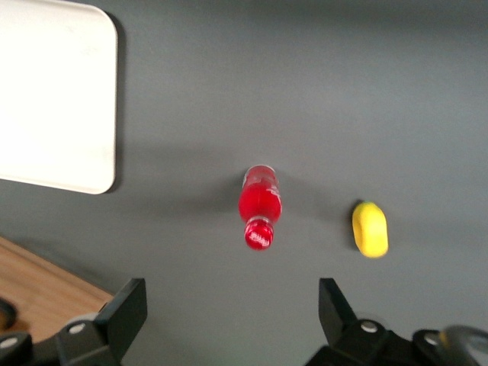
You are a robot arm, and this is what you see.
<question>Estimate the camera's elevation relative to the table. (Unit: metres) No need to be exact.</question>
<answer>0.43 m</answer>
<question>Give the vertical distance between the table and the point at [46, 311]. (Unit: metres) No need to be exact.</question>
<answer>0.08 m</answer>
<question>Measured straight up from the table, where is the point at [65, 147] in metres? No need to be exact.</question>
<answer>0.00 m</answer>
